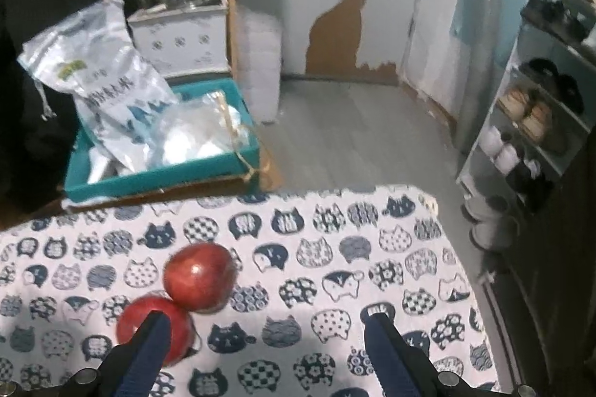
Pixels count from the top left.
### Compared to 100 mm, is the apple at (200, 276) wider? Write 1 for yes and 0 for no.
0

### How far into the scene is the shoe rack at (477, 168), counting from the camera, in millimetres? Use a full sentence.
Along the camera's viewing axis, the shoe rack at (477, 168) is 905 mm out.

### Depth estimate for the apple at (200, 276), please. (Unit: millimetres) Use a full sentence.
The apple at (200, 276) is at a depth of 261 mm.

